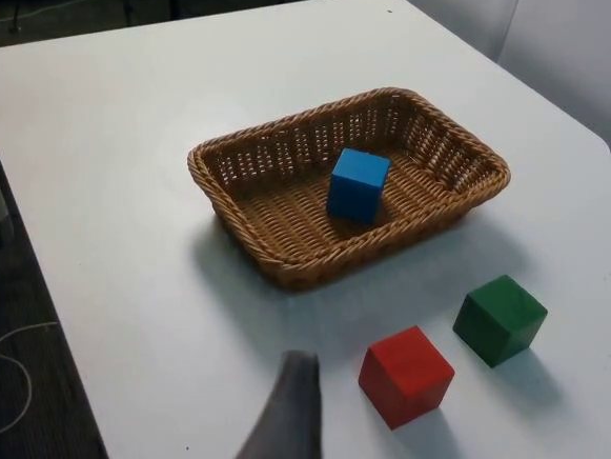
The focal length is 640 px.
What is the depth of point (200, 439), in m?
0.484
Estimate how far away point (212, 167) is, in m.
0.652
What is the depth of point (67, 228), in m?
0.631
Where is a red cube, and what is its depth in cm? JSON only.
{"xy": [406, 374], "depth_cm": 48.5}
